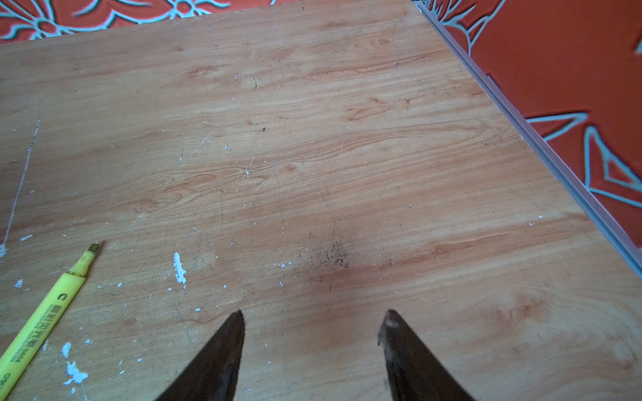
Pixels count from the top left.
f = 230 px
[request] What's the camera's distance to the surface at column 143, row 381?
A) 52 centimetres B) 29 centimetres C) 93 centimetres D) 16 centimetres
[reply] D
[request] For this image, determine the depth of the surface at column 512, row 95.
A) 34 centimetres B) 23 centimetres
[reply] A
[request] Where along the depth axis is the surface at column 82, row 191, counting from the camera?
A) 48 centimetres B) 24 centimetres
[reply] B
